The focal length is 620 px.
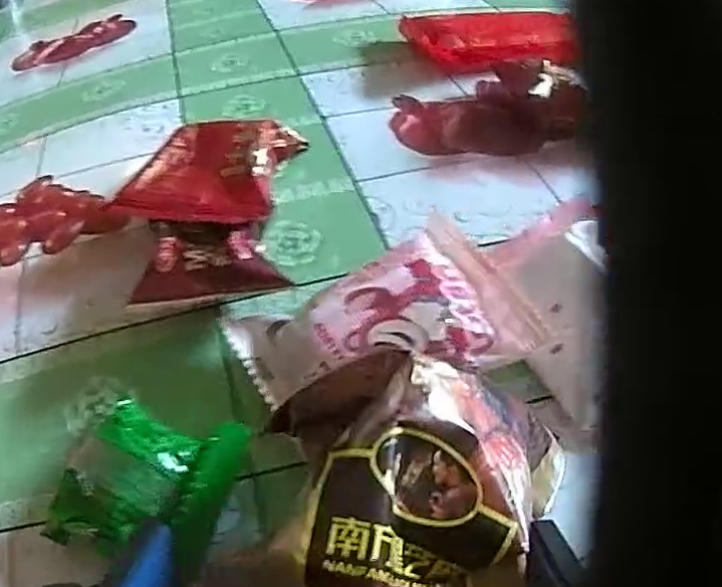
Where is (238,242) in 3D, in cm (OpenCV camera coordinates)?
(-3.4, -1.5, 17.1)

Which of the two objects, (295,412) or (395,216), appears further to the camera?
(395,216)

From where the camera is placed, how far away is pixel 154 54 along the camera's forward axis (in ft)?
1.055

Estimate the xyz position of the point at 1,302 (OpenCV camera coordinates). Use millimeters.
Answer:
(-126, 0, 191)

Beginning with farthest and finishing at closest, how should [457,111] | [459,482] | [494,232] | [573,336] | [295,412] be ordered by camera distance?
[457,111]
[494,232]
[573,336]
[295,412]
[459,482]

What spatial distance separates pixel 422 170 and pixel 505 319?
88 mm

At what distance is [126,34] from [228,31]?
7.5 centimetres

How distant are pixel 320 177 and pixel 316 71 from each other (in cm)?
9.0

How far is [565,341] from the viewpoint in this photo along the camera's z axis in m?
0.159

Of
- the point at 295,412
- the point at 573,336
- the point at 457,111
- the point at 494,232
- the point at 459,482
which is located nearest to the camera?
the point at 459,482

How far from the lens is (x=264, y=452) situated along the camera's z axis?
5.92 inches

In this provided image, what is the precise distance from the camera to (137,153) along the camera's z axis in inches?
9.72

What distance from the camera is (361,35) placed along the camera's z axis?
12.64 inches

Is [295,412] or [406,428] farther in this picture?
[295,412]

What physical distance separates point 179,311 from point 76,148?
12.5 cm

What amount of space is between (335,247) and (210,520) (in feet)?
0.337

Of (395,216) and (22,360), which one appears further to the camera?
(395,216)

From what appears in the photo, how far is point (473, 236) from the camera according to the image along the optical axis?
20.4cm

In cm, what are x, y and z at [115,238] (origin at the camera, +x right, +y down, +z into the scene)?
(-8.7, -2.1, 20.9)

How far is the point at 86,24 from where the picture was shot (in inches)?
14.94

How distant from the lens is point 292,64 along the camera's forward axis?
0.977 feet

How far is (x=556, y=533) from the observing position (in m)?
0.102

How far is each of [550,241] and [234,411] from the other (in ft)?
0.330
